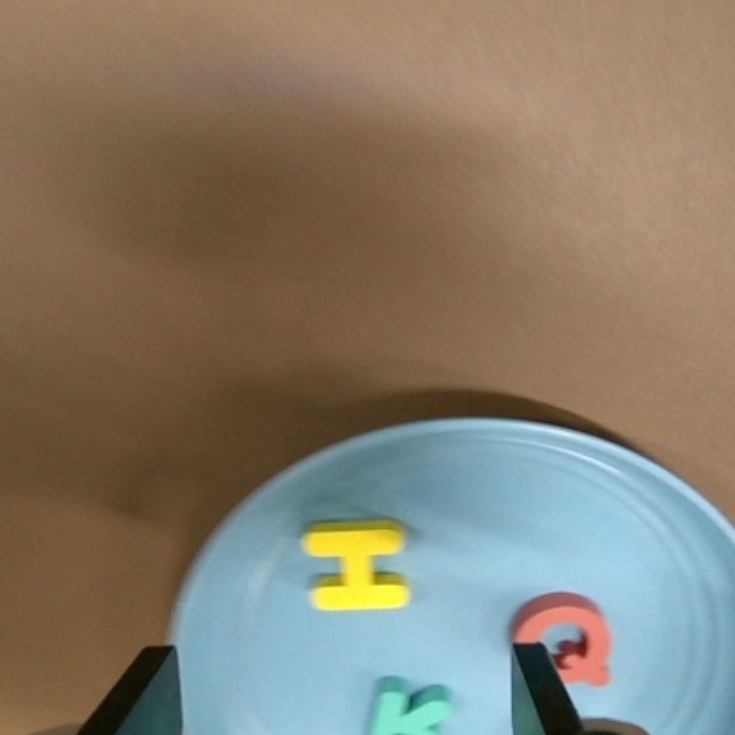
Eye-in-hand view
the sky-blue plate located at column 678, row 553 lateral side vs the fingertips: right
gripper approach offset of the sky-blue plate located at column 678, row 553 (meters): 0.06
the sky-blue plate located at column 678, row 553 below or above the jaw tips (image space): above
